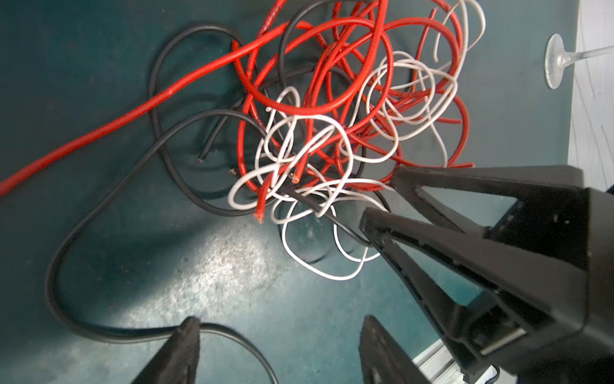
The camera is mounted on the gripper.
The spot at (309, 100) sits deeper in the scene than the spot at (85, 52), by 42 millimetres.
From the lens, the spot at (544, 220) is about 138 millimetres away.
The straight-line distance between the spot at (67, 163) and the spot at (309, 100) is 111 millimetres.
